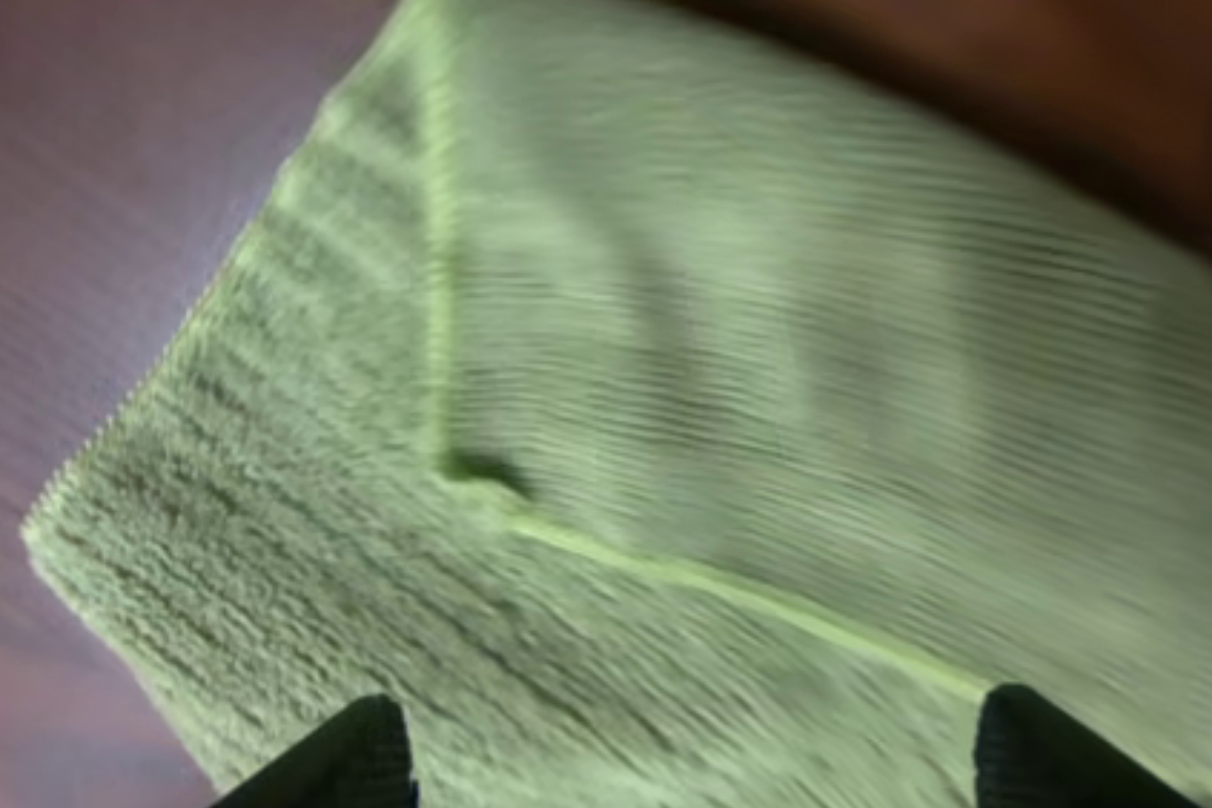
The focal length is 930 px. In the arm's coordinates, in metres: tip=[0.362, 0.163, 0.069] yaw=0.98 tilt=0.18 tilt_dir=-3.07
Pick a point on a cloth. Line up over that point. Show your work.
Cloth: pixel (689, 431)
Going straight down, the gripper lands at: (726, 493)
Error right in the image: about -0.006 m
Error up in the image: about 0.011 m
Image right, in the arm's axes = (cos(yaw), sin(yaw)) = (cos(0.98), sin(0.98)) = (0.557, 0.830)
Image up, in the arm's axes = (-sin(yaw), cos(yaw)) = (-0.830, 0.557)
Move = error right * image right + error up * image up = -0.006 * (0.557, 0.830) + 0.011 * (-0.830, 0.557) = (-0.012, 0.001) m
Goal = tip + move = (0.362, 0.163) + (-0.012, 0.001) = (0.350, 0.164) m
Length of the move = sqrt((-0.012)^2 + 0.001^2) = 0.012 m
Lined up before moving (within 0.02 m)? 0.012 < 0.02, so yes
